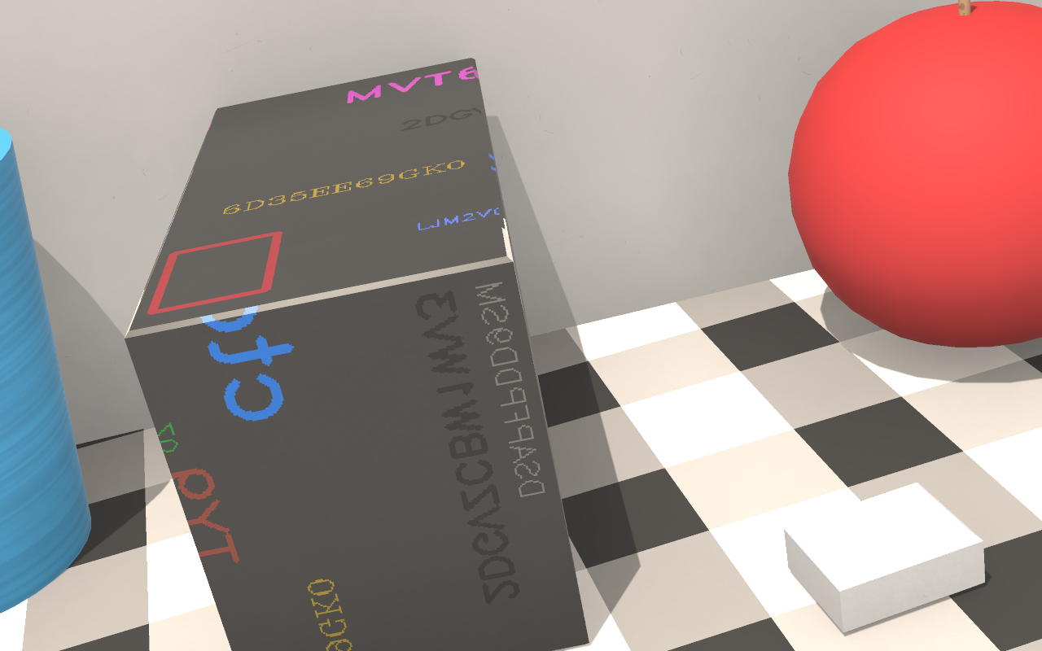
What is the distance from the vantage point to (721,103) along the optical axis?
1.162ft

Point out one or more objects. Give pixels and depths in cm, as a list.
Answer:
- block (884, 556): 24.6 cm

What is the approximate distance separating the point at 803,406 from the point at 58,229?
0.598 ft

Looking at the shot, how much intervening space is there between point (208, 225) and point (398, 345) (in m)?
0.06

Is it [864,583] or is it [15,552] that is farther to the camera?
[15,552]

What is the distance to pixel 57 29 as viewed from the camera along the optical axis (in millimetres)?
320

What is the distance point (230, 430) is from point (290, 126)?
0.322 ft

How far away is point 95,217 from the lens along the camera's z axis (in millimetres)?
340

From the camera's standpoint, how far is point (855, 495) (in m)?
0.28

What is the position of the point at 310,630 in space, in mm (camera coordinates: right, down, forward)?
(-37, 54, 250)

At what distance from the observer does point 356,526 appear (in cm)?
24.1

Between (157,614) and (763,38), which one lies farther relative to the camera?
(763,38)

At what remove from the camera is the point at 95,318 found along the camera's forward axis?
1.150 ft

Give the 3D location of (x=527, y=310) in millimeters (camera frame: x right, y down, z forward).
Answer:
(2, -4, 369)

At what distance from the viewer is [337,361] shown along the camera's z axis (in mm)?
227

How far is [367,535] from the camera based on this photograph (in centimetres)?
24.2

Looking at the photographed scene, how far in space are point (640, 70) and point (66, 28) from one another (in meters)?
0.14

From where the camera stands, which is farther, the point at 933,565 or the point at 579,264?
the point at 579,264
